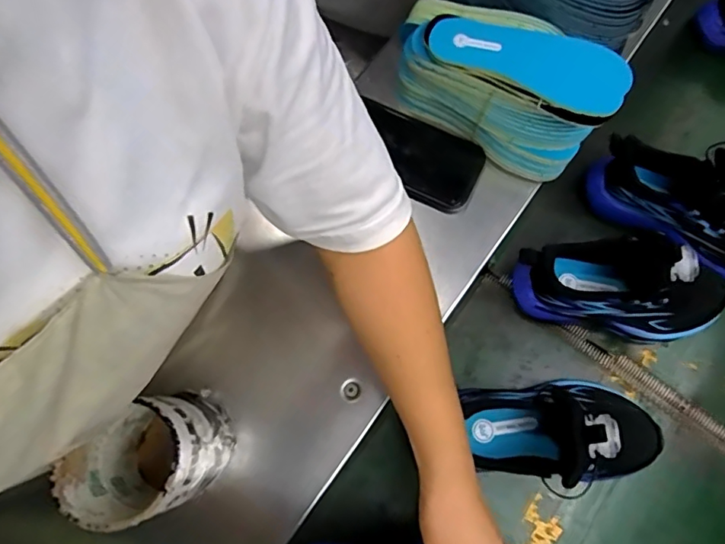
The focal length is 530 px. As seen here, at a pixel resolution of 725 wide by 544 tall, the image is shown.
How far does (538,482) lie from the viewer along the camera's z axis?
48.1cm

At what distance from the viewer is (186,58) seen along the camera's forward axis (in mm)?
203

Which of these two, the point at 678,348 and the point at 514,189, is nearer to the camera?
the point at 678,348

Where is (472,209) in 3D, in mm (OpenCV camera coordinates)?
(146, -83, 673)

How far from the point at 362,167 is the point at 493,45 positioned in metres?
0.230

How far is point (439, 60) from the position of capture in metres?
0.455

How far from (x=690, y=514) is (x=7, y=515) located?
0.641 meters

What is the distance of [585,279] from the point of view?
0.492 m

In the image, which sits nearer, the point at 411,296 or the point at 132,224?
the point at 132,224

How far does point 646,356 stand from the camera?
49.5 centimetres

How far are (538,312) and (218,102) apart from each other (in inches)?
14.82

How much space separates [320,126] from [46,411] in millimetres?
178

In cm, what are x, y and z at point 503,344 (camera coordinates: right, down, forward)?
(13.9, 7.0, 50.9)

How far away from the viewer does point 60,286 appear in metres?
0.236

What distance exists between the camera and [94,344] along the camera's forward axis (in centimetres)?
25.1

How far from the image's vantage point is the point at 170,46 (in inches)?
7.85

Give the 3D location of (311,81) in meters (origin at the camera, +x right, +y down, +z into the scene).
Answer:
(-0.024, -0.093, 0.254)

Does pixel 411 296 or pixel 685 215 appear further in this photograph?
pixel 685 215

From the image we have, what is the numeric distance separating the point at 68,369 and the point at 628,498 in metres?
0.455

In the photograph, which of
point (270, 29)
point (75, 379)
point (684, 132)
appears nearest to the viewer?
point (270, 29)

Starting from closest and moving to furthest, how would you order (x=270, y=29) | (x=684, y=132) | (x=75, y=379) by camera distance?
(x=270, y=29) → (x=75, y=379) → (x=684, y=132)

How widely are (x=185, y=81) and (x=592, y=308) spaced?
0.391 m

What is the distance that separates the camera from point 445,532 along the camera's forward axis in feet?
1.191
